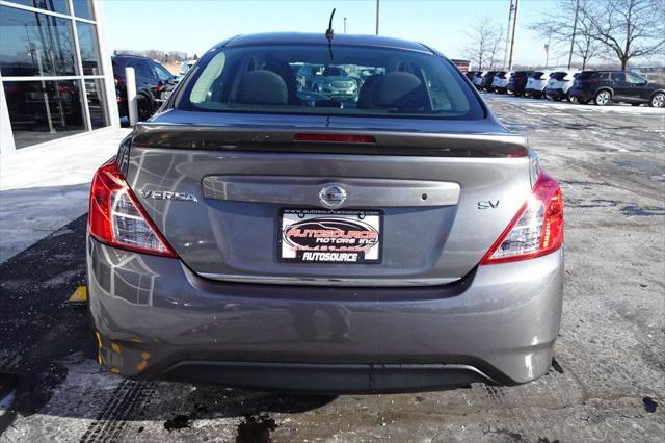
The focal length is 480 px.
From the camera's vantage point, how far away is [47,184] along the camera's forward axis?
6289 millimetres

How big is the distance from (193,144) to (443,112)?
45.2 inches

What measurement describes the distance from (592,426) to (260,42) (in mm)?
2599

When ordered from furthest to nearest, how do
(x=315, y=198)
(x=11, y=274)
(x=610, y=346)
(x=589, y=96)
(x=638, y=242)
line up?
(x=589, y=96) > (x=638, y=242) > (x=11, y=274) > (x=610, y=346) > (x=315, y=198)

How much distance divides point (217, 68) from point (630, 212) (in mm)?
5125

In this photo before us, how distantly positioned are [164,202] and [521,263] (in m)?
1.26

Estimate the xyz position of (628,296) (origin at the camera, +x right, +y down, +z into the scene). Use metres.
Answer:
(2.12, 0.54, 3.47)

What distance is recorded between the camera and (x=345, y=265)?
5.45 ft

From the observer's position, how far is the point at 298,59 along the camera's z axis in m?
2.67

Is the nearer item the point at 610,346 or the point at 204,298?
the point at 204,298

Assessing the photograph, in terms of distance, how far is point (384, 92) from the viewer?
7.70 ft

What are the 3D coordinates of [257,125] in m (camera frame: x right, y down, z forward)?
(-0.26, -0.33, 1.67)

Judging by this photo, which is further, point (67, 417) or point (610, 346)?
point (610, 346)

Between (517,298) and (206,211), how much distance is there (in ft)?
3.67

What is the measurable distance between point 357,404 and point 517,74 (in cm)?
3031

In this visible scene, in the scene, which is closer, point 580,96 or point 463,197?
point 463,197

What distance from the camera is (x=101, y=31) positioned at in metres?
11.0

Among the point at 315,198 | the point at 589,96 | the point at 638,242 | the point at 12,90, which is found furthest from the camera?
the point at 589,96

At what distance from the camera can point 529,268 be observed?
1.73 m

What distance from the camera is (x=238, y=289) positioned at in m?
1.66

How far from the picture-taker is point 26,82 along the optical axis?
28.2 feet

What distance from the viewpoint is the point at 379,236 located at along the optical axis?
165 centimetres

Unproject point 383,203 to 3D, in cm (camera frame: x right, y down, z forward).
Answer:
(17, -6, 162)
